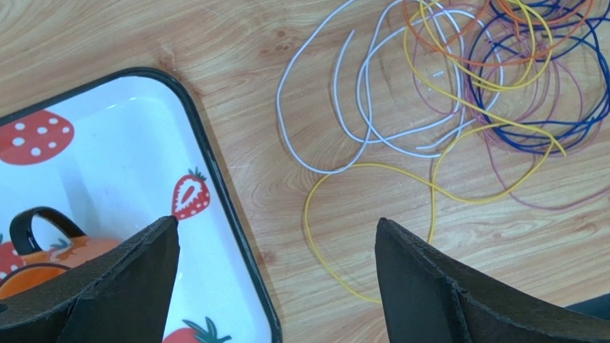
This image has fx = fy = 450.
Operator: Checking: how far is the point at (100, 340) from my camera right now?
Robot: roughly 8 cm
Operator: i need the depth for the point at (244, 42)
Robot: roughly 34 cm
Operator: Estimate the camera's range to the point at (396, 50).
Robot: roughly 35 cm
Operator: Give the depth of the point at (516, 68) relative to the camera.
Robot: roughly 35 cm
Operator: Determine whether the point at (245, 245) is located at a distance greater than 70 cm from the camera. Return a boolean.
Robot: false
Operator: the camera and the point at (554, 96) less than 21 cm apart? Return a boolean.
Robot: false
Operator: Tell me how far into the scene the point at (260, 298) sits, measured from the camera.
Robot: roughly 35 cm
